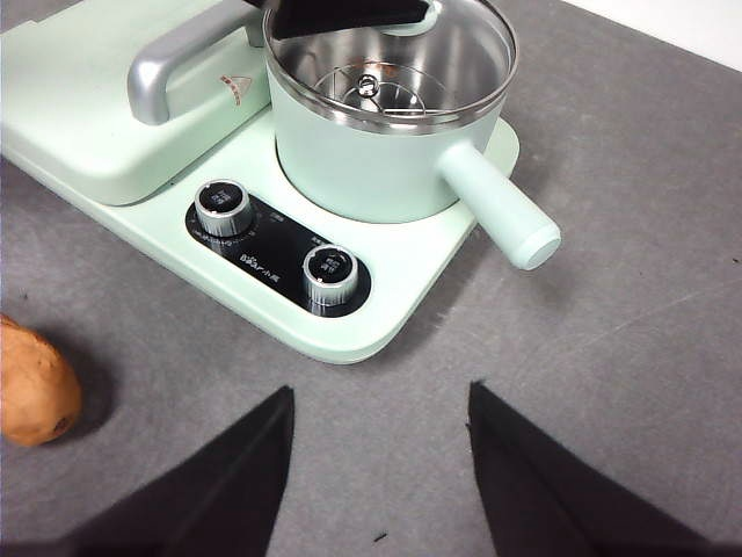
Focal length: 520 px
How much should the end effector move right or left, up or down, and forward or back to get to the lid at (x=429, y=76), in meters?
Right: 0.035 metres / up: 0.070 metres / forward: 0.293 metres.
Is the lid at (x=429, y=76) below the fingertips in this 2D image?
No.
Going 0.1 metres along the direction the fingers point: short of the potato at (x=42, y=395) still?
Yes.
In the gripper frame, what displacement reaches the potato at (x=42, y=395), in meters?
Left: 0.186 metres / down: 0.092 metres / forward: 0.141 metres.
